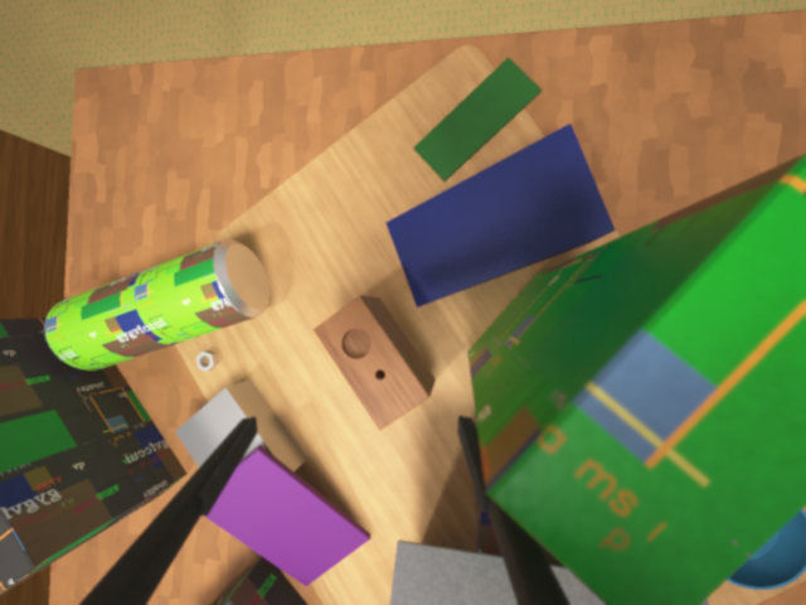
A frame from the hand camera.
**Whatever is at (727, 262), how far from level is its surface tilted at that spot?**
0 deg

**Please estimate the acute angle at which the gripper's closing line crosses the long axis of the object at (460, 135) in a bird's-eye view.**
42 deg

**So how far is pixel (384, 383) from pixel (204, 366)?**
151 millimetres

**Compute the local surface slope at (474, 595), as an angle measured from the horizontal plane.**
34 deg

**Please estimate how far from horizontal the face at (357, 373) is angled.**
0 deg

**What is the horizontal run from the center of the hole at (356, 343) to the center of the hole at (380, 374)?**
22 millimetres

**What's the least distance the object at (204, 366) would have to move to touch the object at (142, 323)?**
14 millimetres

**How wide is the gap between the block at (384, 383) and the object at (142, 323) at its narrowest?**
48 millimetres

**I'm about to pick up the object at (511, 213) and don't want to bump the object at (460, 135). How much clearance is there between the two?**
10 millimetres

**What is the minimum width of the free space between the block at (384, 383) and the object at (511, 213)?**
17 millimetres

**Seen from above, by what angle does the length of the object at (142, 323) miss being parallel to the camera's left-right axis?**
17 deg

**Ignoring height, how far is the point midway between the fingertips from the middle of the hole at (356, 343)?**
30 millimetres

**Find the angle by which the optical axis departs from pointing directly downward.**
9 deg

